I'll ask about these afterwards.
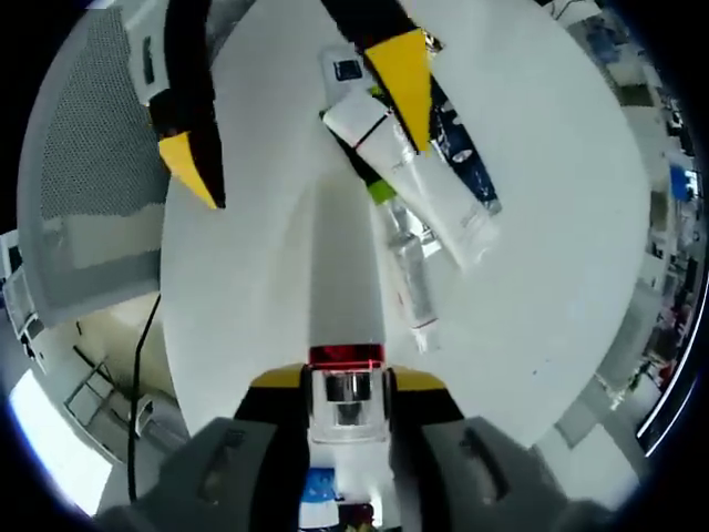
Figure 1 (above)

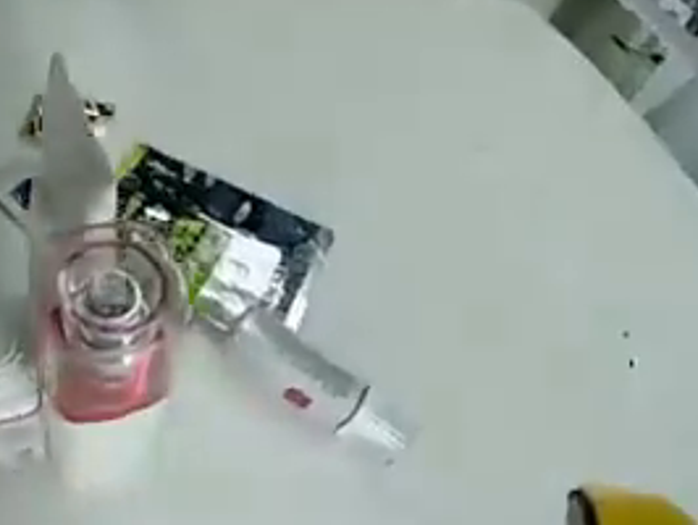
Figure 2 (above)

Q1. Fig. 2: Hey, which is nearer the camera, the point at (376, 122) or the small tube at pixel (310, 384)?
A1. the small tube at pixel (310, 384)

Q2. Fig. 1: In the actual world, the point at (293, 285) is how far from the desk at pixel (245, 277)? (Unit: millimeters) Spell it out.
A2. forty-seven millimetres

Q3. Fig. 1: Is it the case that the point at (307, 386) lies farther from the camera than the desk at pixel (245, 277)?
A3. no

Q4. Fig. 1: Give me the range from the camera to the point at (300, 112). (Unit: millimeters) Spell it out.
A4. one hundred sixty-four millimetres

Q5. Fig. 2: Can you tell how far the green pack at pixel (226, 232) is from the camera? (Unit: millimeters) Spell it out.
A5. three hundred sixty millimetres

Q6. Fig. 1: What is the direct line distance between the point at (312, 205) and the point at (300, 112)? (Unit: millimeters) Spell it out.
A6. eighty-four millimetres

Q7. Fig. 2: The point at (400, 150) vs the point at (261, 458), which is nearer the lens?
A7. the point at (261, 458)

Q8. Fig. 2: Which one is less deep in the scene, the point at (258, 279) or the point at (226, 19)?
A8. the point at (258, 279)

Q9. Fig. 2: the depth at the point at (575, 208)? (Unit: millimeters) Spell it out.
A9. five hundred eighty-eight millimetres

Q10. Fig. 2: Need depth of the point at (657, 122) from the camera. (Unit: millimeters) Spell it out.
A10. one thousand thirteen millimetres

